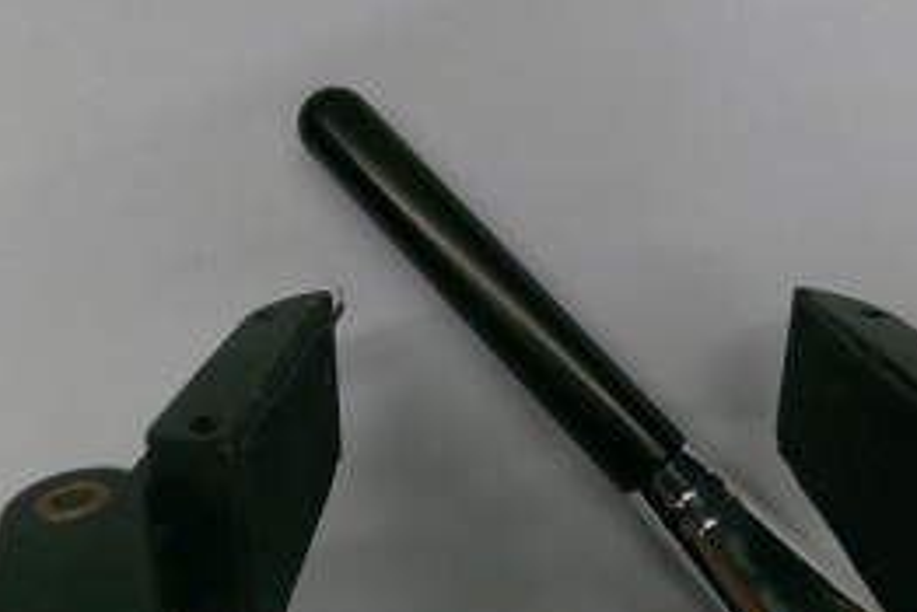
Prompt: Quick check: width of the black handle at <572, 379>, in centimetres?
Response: Width-wise, the black handle at <572, 379> comes in at 1.1 cm.

